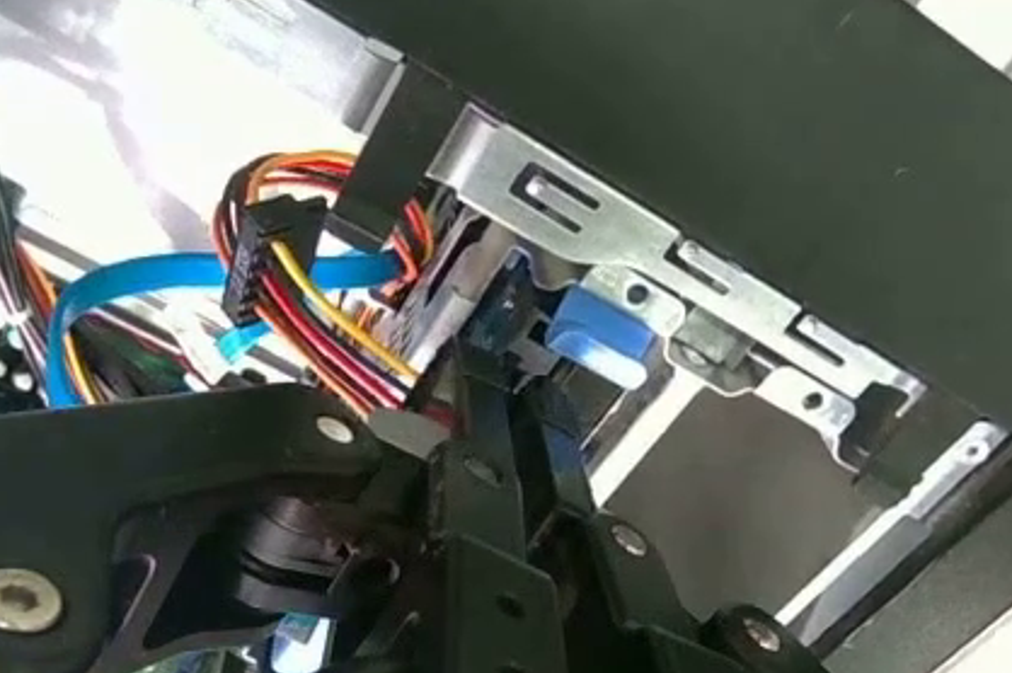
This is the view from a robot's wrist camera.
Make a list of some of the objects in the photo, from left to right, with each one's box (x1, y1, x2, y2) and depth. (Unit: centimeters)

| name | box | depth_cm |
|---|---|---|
| multicolored power cable | [213, 150, 436, 414] | 17.3 |
| blue flat cable | [215, 322, 269, 366] | 25.1 |

